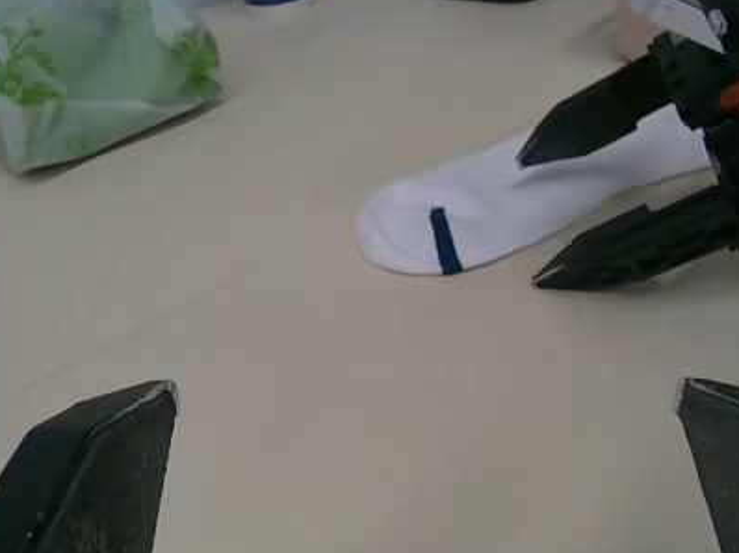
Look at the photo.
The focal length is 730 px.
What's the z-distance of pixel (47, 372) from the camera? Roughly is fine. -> 283mm
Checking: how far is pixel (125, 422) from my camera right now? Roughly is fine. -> 80mm
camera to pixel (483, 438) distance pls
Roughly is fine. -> 224mm
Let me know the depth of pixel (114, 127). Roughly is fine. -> 427mm
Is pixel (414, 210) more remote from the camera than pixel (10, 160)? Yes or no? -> no
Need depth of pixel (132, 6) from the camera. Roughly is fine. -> 448mm
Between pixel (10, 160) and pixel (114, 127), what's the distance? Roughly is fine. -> 61mm
